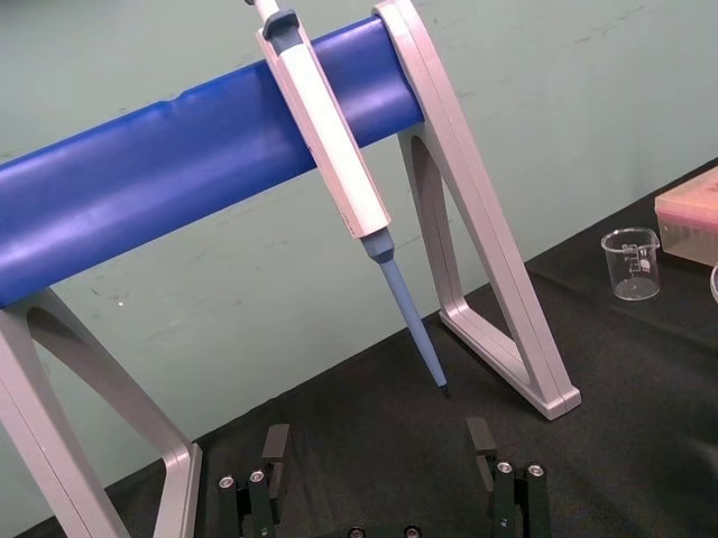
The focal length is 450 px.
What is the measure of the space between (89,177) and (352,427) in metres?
0.24

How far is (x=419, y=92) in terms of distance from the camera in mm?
255

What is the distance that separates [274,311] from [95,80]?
382mm

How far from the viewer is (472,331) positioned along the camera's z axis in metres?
0.36

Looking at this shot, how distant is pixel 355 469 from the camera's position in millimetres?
300

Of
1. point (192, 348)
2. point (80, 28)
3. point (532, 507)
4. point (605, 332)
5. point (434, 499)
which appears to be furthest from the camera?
point (192, 348)

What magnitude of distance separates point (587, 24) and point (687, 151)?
1.106 feet

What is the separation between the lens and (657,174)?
0.84 m

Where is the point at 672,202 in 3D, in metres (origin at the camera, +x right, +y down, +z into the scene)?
(0.229, -0.050, 0.327)

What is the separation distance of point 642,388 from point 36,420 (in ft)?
1.13

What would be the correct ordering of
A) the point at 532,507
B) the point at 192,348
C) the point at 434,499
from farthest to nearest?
the point at 192,348 → the point at 434,499 → the point at 532,507

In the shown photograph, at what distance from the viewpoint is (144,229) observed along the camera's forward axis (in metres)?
0.25

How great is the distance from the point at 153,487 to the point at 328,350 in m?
0.37

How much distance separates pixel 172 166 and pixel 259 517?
195 millimetres

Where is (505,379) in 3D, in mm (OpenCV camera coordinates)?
(100, 78, 313)

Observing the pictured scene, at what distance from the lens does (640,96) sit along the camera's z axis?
785 mm

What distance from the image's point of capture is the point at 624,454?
0.23 metres

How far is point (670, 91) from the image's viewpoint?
2.629 ft

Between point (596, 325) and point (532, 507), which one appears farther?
point (596, 325)

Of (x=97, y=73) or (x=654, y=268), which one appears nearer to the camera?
(x=654, y=268)

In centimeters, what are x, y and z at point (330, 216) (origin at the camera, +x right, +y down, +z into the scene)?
(-4.9, -7.8, 66.7)

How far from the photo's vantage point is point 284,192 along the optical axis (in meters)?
0.65

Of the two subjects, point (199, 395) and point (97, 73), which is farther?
point (199, 395)
